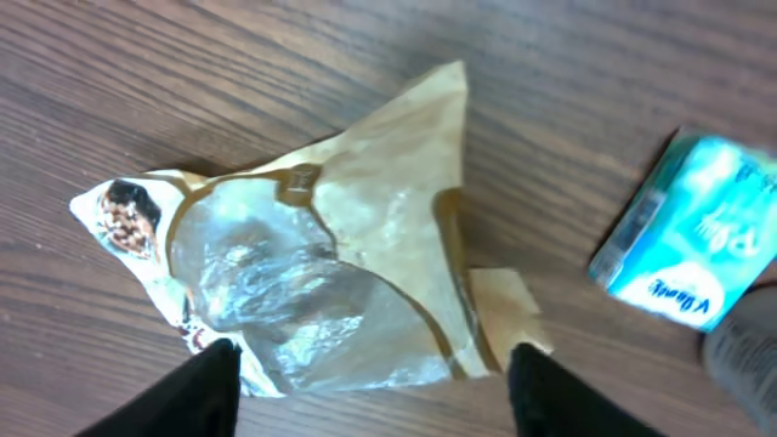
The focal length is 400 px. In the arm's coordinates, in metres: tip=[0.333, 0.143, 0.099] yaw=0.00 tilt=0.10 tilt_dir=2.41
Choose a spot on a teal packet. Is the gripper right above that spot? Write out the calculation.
Teal packet: at (692, 237)
Going straight down, the gripper lands at: (402, 211)
Error right in the picture ≈ 0.116 m
Error up in the picture ≈ 0.005 m, ignoring height (the point only appears below the landing spot because of the viewpoint)
Picture right, in the arm's axes = (cos(yaw), sin(yaw)) = (cos(0.00), sin(0.00)) = (1.000, 0.000)
Picture up, in the arm's axes = (-sin(yaw), cos(yaw)) = (0.000, 1.000)
Move = error right × picture right + error up × picture up = 0.116 × (1.000, 0.000) + 0.005 × (0.000, 1.000) = (0.116, 0.005) m
New position = tip + move = (0.333, 0.143) + (0.116, 0.005) = (0.449, 0.148) m
Length of the move = √(0.116² + 0.005²) = 0.116 m
Lined up (within 0.02 m)? 0.116 ≥ 0.02, so no
